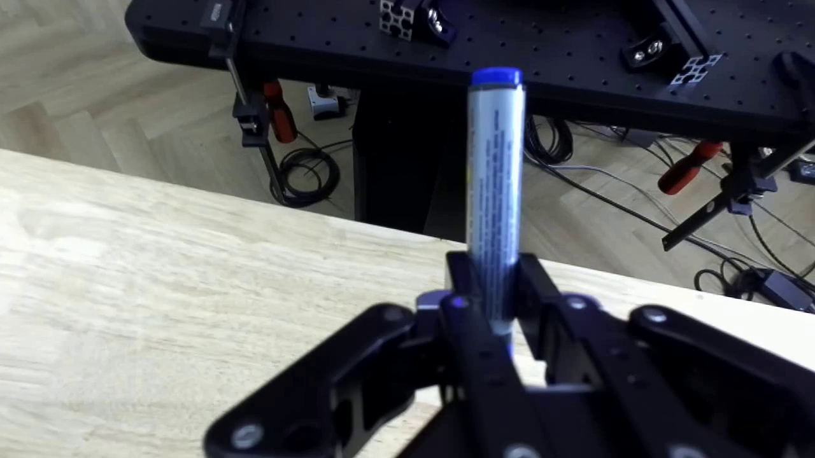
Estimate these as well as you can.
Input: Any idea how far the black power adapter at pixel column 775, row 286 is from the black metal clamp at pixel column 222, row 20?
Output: Looks like 1.335 m.
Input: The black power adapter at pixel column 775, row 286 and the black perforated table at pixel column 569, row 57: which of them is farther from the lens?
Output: The black power adapter is deeper.
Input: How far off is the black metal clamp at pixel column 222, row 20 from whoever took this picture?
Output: The camera is 0.421 m from the black metal clamp at pixel column 222, row 20.
